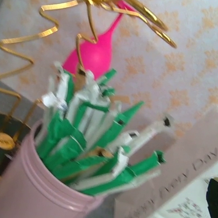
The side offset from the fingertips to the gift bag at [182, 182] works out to 0.117 m to the right.
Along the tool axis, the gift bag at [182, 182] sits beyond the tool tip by 0.161 m.
